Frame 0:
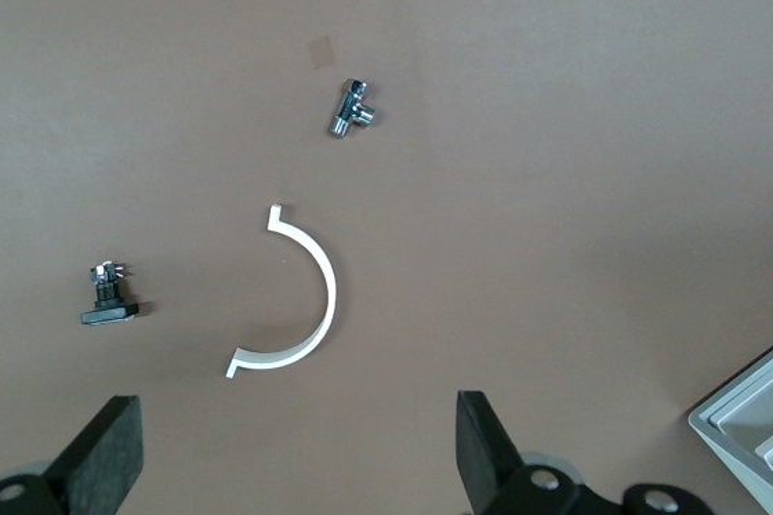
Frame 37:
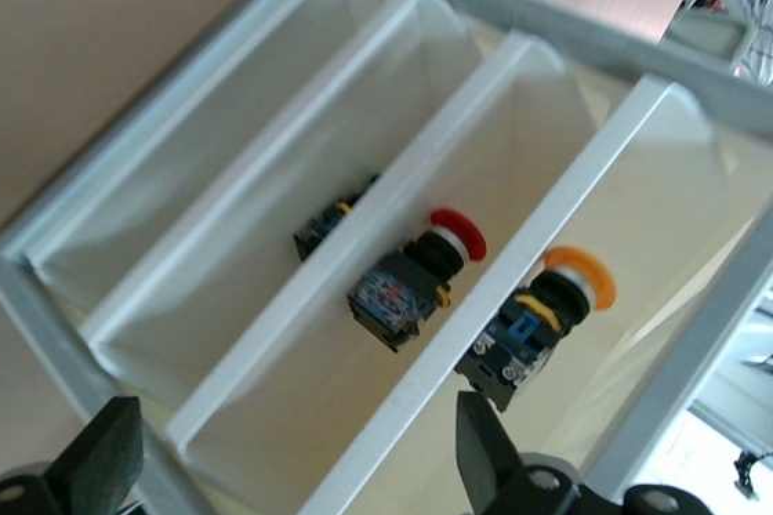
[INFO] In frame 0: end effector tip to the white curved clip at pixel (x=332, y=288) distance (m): 0.404
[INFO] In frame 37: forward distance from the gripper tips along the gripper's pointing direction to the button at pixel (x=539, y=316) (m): 0.076
